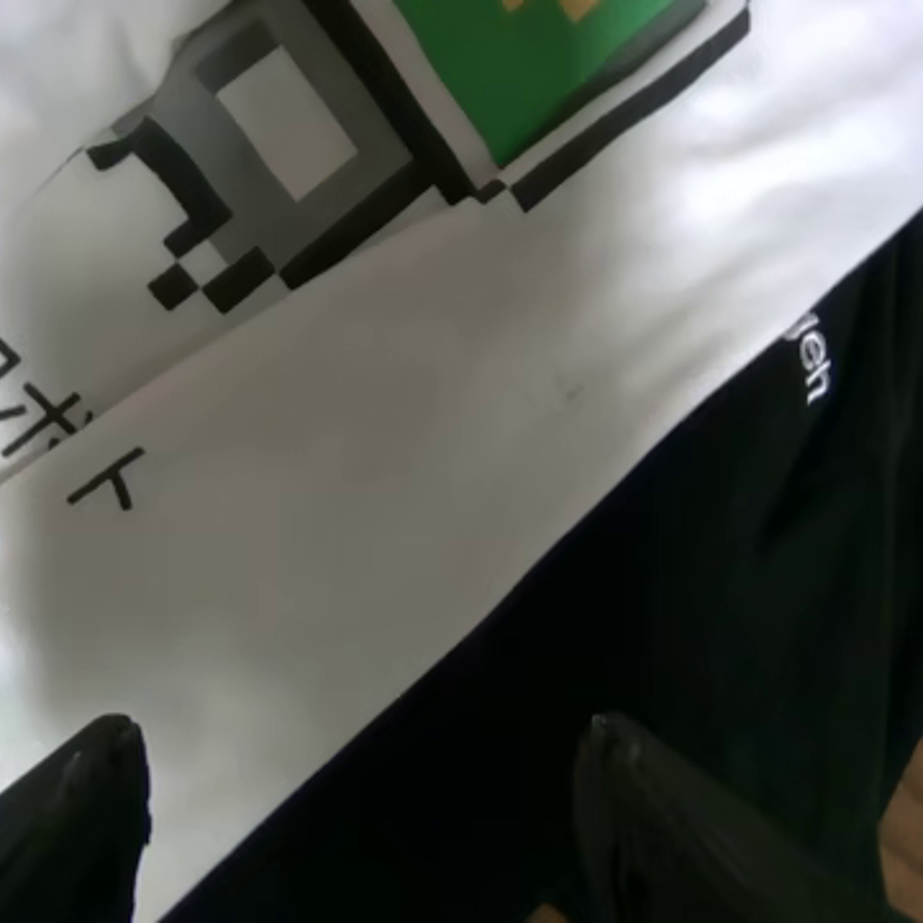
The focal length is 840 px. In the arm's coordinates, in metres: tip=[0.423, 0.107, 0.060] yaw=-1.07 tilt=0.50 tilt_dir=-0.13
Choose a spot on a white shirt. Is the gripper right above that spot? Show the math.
White shirt: at (306, 488)
Where the gripper would land: (267, 640)
Gap right in the picture ≈ 0.007 m
Gap up in the picture ≈ 0.027 m
Picture right, in the arm's axes = (cos(yaw), sin(yaw)) = (cos(-1.07), sin(-1.07)) = (0.480, -0.877)
Picture up, in the arm's axes = (-sin(yaw), cos(yaw)) = (0.877, 0.480)
Move = gap right × picture right + gap up × picture up = 0.007 × (0.480, -0.877) + 0.027 × (0.877, 0.480) = (0.027, 0.007) m
Goal = tip + move = (0.423, 0.107) + (0.027, 0.007) = (0.450, 0.114) m
Length of the move = √(0.027² + 0.007²) = 0.028 m
Lined up (within 0.02 m)? 0.028 ≥ 0.02, so no
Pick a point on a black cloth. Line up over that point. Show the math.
Black cloth: at (821, 590)
Where the gripper would land: (267, 640)
Gap right in the picture ≈ 0.121 m
Gap up in the picture ≈ 0.004 m
Picture right, in the arm's axes = (cos(yaw), sin(yaw)) = (cos(-1.07), sin(-1.07)) = (0.480, -0.877)
Picture up, in the arm's axes = (-sin(yaw), cos(yaw)) = (0.877, 0.480)
Move = gap right × picture right + gap up × picture up = 0.121 × (0.480, -0.877) + 0.004 × (0.877, 0.480) = (0.062, -0.104) m
Goal = tip + move = (0.423, 0.107) + (0.062, -0.104) = (0.485, 0.003) m
Length of the move = √(0.062² + (-0.104)²) = 0.121 m
Lined up to begin with (within 0.02 m)? 0.121 ≥ 0.02, so no
